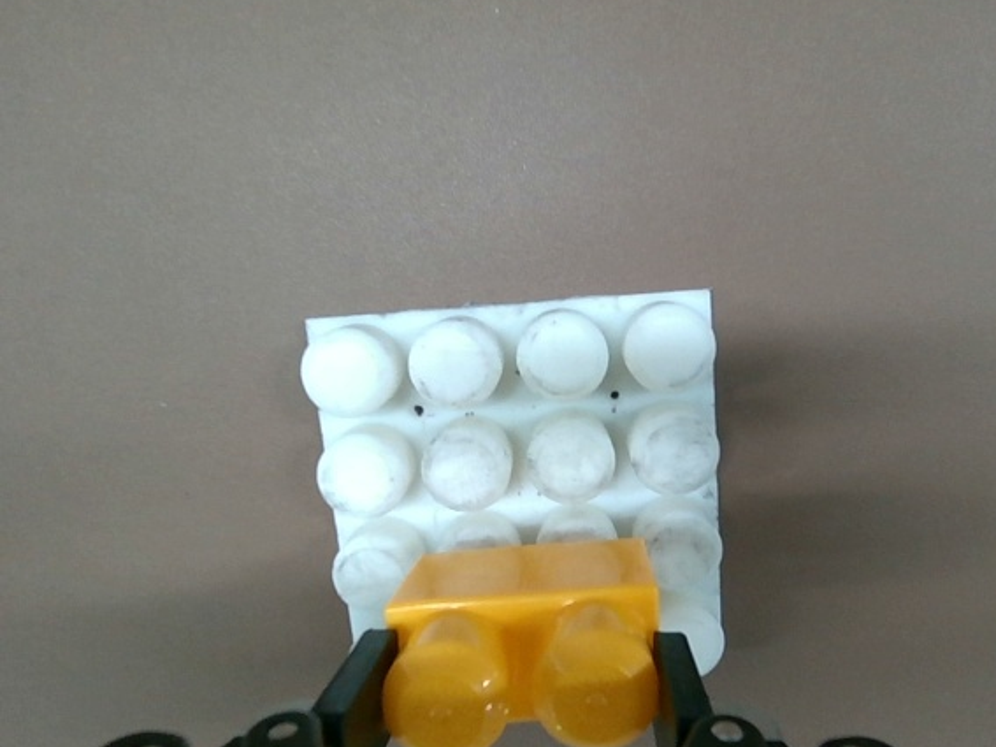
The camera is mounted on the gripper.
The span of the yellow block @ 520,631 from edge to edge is 5.4 cm.
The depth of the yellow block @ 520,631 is 15.5 cm.
